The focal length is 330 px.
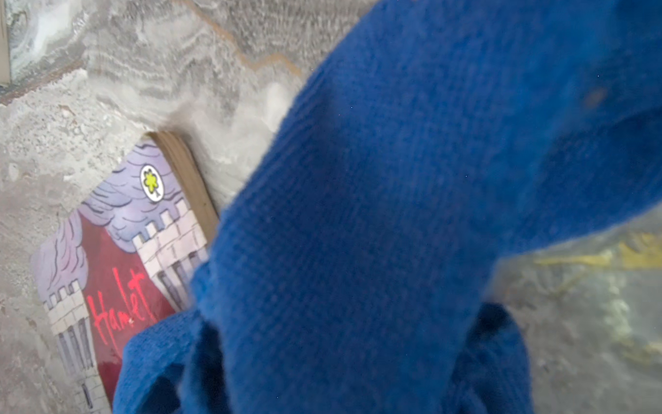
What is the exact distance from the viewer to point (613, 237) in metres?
0.078

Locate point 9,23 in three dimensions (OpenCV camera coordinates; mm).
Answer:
(-172, -92, 160)

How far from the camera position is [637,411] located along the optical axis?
0.081 metres

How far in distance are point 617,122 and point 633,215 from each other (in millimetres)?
19

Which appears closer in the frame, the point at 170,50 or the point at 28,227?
the point at 170,50

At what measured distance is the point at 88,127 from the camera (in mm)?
144

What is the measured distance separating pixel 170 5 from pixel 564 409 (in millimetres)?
170

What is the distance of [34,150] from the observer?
0.534 ft

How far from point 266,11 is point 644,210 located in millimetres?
111

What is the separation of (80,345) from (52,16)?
0.149 m

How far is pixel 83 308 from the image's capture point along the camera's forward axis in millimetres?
151

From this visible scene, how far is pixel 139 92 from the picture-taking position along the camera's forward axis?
0.423 feet

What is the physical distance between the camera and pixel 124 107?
0.438 feet

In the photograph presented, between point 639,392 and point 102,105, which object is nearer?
point 639,392

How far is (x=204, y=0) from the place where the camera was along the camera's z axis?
0.112 meters

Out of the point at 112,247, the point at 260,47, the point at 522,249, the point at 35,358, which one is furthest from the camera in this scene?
the point at 35,358

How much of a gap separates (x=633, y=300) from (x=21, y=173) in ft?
0.843

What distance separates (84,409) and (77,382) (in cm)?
1.4

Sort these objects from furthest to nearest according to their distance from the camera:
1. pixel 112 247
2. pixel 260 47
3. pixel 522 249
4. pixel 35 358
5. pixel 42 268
pixel 35 358 > pixel 42 268 > pixel 112 247 > pixel 260 47 > pixel 522 249

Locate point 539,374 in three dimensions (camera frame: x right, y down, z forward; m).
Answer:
(0.052, 0.039, 0.088)

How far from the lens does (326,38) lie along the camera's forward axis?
0.097 metres

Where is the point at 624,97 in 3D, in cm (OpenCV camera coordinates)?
(6.2, -2.2, 7.2)

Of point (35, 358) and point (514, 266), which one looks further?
point (35, 358)
